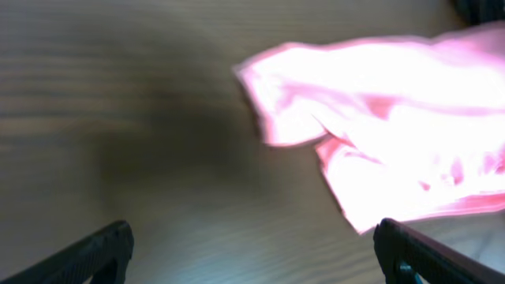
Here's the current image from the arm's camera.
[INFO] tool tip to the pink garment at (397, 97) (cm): 25.8
